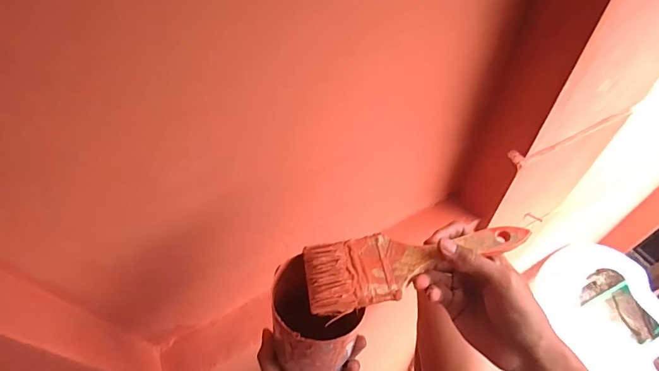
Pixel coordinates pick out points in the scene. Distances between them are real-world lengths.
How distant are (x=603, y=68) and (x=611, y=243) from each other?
6.417 ft

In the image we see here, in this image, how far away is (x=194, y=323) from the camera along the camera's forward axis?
2.073ft

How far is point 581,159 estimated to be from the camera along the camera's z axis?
71.3 cm

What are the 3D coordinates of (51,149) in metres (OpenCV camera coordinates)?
(-0.297, -0.039, 0.407)

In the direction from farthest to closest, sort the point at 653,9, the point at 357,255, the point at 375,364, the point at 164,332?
the point at 375,364 → the point at 164,332 → the point at 653,9 → the point at 357,255

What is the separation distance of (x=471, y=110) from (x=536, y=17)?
15.7 cm

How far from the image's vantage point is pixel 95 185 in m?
0.46

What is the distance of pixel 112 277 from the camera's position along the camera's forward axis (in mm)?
487

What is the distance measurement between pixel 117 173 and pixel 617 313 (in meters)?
2.45

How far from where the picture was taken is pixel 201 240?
58.3 cm

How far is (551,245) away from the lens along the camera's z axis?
6.985 ft

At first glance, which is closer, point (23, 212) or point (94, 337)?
point (23, 212)

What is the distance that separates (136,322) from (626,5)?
0.73 metres

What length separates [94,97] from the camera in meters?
0.45

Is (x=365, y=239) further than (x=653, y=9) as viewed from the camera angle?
No

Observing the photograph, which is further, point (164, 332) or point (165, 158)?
point (164, 332)

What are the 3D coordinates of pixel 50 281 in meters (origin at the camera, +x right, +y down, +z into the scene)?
(-0.307, 0.105, 0.418)

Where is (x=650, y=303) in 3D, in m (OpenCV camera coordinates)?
(1.258, 0.461, 1.493)

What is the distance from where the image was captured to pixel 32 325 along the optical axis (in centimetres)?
39.9

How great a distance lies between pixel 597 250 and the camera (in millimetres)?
2018

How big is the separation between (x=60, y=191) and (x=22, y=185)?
4.1cm

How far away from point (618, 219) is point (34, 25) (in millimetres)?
2324

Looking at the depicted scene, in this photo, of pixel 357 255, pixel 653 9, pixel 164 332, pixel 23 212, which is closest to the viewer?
pixel 357 255
